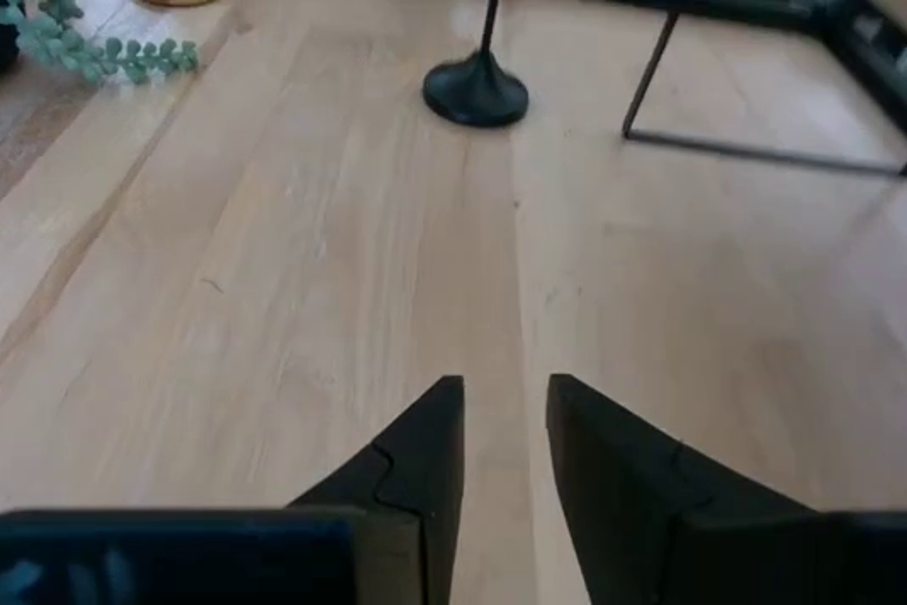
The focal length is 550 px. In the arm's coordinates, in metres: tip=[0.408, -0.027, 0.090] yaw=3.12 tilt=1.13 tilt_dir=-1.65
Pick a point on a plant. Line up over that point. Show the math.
Plant: at (50, 41)
Where the gripper would land: (449, 562)
Gap right in the picture ≈ -0.218 m
Gap up in the picture ≈ 0.234 m
Picture right, in the arm's axes = (cos(yaw), sin(yaw)) = (cos(3.12), sin(3.12)) = (-1.000, 0.022)
Picture up, in the arm's axes = (-sin(yaw), cos(yaw)) = (-0.022, -1.000)
Move = gap right × picture right + gap up × picture up = -0.218 × (-1.000, 0.022) + 0.234 × (-0.022, -1.000) = (0.213, -0.239) m
Goal = tip + move = (0.408, -0.027) + (0.213, -0.239) = (0.621, -0.266) m
Distance to move = √(0.213² + (-0.239)²) = 0.320 m
Already lined up (within 0.02 m)? 0.320 ≥ 0.02, so no
